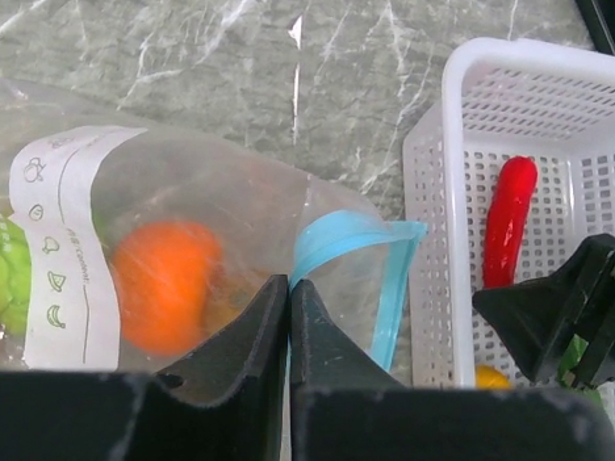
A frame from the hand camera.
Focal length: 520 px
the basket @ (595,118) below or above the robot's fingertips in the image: above
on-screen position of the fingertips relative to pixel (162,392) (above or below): above
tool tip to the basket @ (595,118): 0.376 metres
